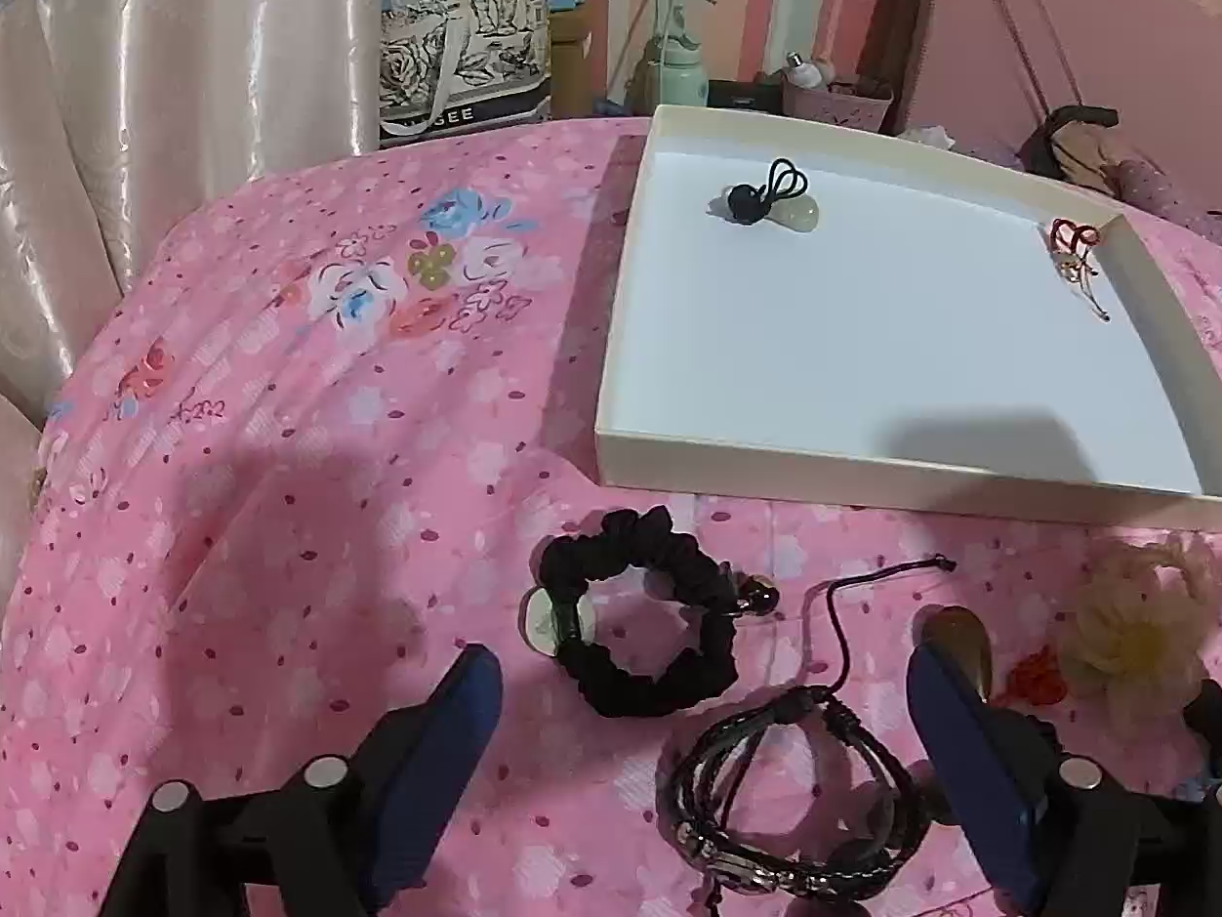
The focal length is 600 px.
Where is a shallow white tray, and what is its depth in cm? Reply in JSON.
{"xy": [905, 354], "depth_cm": 25.7}
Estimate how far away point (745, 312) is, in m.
0.258
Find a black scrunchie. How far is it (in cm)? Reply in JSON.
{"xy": [629, 538], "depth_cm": 18.8}
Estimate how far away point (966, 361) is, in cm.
25.9
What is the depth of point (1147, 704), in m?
0.174
